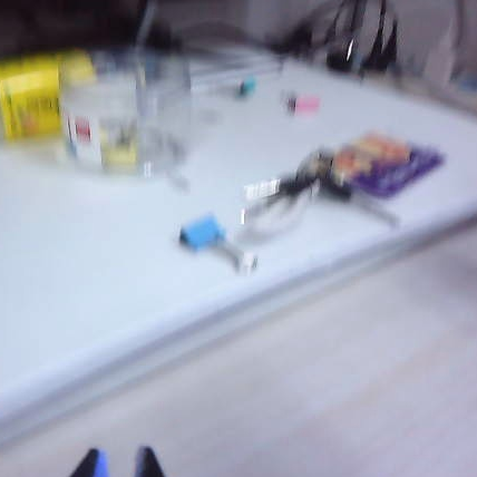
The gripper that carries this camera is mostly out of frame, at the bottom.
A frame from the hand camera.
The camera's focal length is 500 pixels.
Robot, how far are your fingertips from the box located at (x=132, y=125)?
a: 4.1 inches
b: 19.4 inches
c: 6.9 inches
d: 11.5 inches
d
